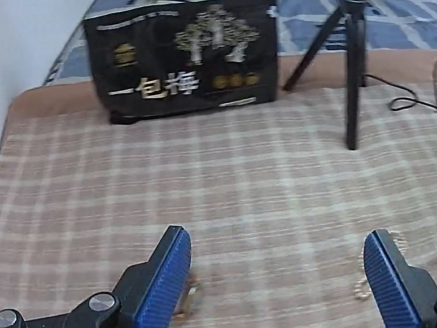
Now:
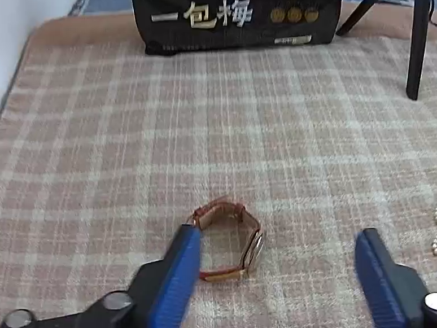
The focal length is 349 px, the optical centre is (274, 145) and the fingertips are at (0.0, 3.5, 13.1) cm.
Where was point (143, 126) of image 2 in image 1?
[107, 192]
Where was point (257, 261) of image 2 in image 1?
[194, 307]
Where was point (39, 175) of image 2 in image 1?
[25, 235]
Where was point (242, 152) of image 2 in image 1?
[187, 213]
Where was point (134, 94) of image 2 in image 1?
[99, 162]
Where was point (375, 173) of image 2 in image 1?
[303, 226]
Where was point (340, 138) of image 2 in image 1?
[273, 195]
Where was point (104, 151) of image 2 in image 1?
[75, 214]
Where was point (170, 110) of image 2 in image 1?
[129, 176]
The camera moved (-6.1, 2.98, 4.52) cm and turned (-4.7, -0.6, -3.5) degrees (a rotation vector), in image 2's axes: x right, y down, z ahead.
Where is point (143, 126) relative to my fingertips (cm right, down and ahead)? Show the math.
In image 1: (107, 192)
Lens distortion: too large to triangulate
Depth by eye ≈ 31.1 cm
Right of the camera ≈ -12.2 cm
Down from the camera ≈ -1.8 cm
Offset = (right, down, depth) - fingertips = (-12.2, -1.8, 31.1) - (0.0, 3.5, 13.1) = (-12.2, -5.3, 18.0) cm
Would the fingertips close on that exact spot? no
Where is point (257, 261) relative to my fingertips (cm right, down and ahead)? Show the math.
In image 1: (194, 307)
Lens distortion: too large to triangulate
Depth by eye ≈ 24.0 cm
Right of the camera ≈ -1.2 cm
Down from the camera ≈ 8.3 cm
Offset = (right, down, depth) - fingertips = (-1.2, 8.3, 24.0) - (0.0, 3.5, 13.1) = (-1.2, 4.8, 10.9) cm
Would the fingertips close on that exact spot? no
